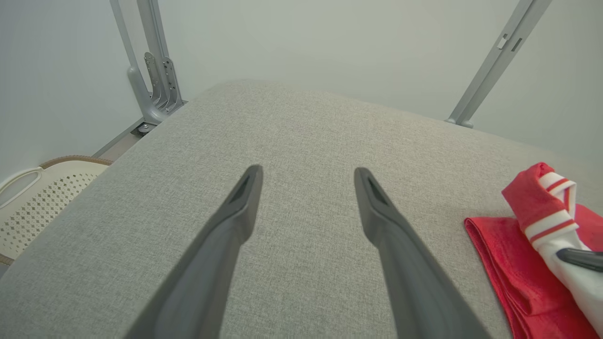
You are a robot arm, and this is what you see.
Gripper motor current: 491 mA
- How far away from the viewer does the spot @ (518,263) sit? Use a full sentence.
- The z-distance from the camera to the spot @ (518,263) is 21.9 cm.
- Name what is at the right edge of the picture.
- Red and white fabric
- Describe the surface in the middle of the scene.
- A flat, grey, fabric-covered surface
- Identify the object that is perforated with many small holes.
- It is a cream-colored basket with small holes in it.
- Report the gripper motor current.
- 491 mA
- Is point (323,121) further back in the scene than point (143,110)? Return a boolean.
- False
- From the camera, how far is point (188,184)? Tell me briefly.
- From the lens, point (188,184) is about 25.5 cm away.
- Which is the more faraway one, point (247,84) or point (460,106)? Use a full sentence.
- Of point (247,84) and point (460,106), the one with the larger depth is point (460,106).
